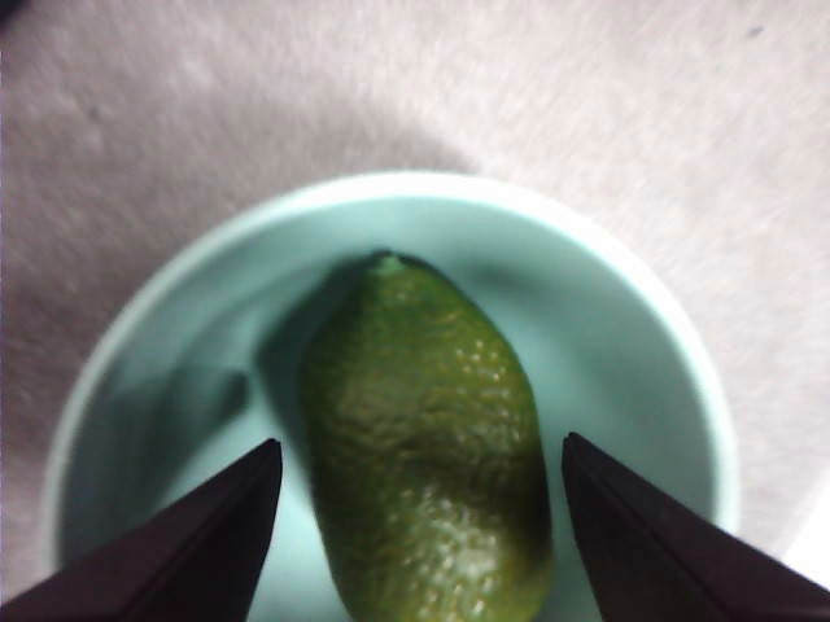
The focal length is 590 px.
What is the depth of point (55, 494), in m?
0.10
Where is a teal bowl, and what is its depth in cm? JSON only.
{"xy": [157, 293], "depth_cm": 9.9}
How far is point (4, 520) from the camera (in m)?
0.14
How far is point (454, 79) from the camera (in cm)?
15.9
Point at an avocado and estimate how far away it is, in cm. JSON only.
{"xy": [429, 439], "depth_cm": 10.6}
